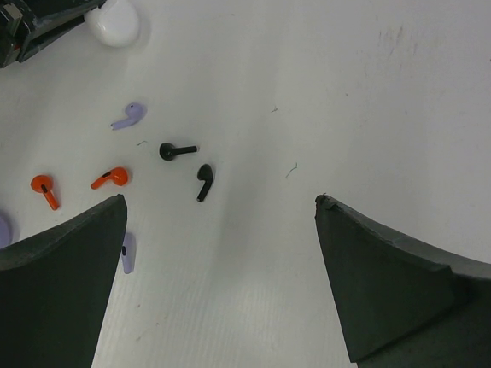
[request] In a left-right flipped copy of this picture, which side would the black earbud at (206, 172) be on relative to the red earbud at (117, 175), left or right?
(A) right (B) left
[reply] B
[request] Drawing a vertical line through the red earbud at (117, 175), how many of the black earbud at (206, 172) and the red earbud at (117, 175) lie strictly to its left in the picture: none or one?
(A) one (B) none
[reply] B
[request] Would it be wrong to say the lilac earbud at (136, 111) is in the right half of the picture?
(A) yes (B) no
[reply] A
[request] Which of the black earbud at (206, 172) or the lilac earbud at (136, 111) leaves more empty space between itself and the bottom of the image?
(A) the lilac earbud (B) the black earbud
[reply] A
